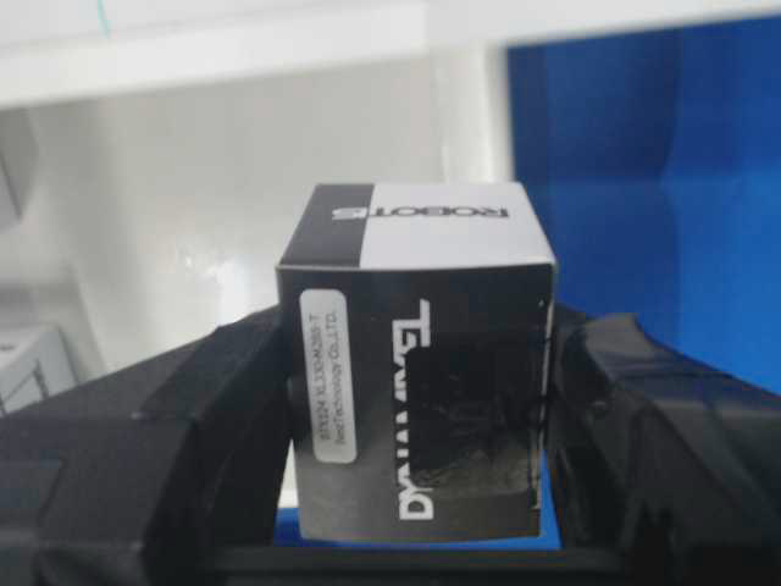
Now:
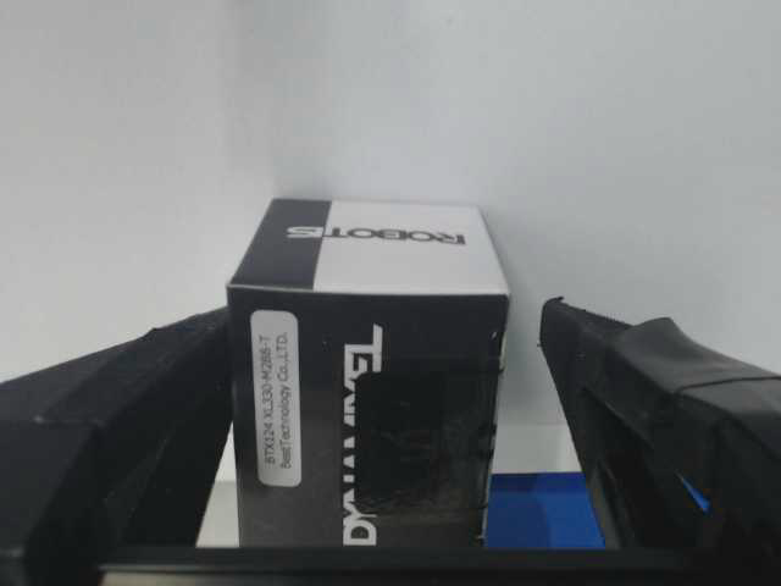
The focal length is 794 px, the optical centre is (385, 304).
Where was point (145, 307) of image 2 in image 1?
out of view
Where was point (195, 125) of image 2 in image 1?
out of view
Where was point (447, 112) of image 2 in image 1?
out of view
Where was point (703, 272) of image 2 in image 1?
out of view
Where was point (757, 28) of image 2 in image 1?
out of view
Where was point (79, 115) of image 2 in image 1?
out of view
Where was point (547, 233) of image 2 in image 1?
out of view
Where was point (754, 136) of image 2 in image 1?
out of view
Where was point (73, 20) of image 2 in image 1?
out of view
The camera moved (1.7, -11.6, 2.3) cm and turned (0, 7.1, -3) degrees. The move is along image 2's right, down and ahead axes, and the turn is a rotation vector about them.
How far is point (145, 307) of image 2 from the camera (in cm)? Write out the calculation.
In image 1: out of view, so can't triangulate
Depth by eye ~ 18.9 cm
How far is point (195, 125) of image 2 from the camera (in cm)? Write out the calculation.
In image 1: out of view, so can't triangulate
Depth by eye ~ 17.1 cm
